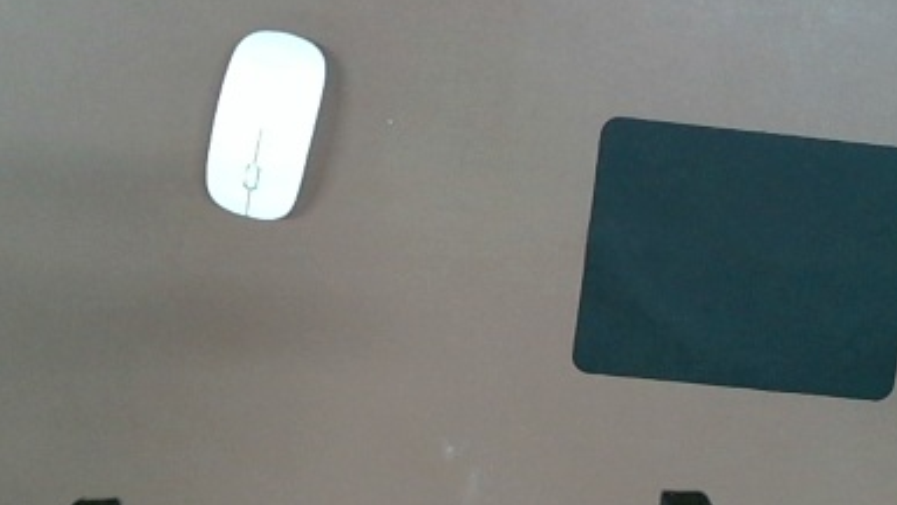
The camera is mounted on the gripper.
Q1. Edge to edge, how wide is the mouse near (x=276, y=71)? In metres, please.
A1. The mouse near (x=276, y=71): about 0.059 metres.

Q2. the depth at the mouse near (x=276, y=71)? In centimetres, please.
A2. Close to 53.2 centimetres.

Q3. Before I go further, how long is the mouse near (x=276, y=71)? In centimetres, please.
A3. Maybe 11.1 centimetres.

